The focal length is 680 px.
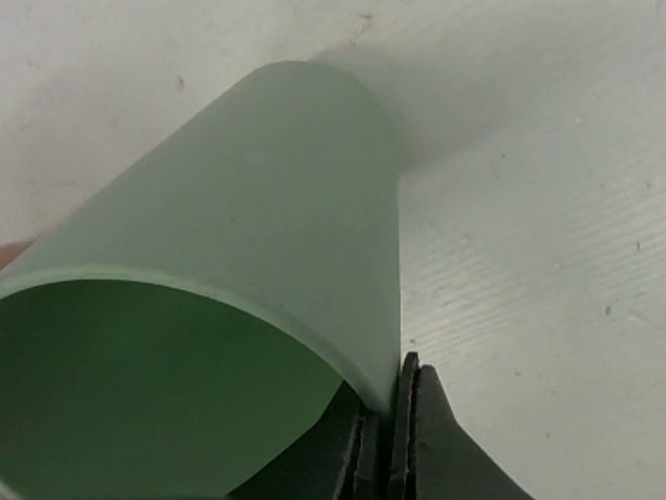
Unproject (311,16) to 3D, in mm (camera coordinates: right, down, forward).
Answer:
(-7, -80, 242)

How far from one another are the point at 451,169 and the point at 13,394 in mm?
160

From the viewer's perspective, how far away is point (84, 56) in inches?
10.78

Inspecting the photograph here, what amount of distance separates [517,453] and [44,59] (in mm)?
245

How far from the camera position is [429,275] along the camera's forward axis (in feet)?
0.853

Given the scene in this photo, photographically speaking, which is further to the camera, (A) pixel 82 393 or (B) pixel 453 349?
(B) pixel 453 349

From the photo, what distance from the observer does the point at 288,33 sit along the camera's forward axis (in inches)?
9.71

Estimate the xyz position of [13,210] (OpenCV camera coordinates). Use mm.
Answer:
(-134, -16, 308)

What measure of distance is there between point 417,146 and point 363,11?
49mm

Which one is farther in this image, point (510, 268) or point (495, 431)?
point (495, 431)

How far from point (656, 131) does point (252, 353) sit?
151 mm

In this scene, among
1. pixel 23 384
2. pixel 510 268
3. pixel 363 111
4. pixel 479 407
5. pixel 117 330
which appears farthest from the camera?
pixel 479 407

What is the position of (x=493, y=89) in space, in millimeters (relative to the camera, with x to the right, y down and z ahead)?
(55, -55, 231)

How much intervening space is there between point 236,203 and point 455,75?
0.425ft

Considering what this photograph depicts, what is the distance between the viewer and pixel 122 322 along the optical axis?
0.543ft

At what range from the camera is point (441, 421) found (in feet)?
0.337

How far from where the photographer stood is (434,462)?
0.084 m

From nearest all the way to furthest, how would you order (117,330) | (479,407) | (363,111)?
(117,330), (363,111), (479,407)

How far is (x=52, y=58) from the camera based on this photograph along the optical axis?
27.8cm

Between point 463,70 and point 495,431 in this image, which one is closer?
point 463,70

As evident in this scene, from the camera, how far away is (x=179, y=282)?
10.8 centimetres

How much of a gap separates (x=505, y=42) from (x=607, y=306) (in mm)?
102

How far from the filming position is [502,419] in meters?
0.271
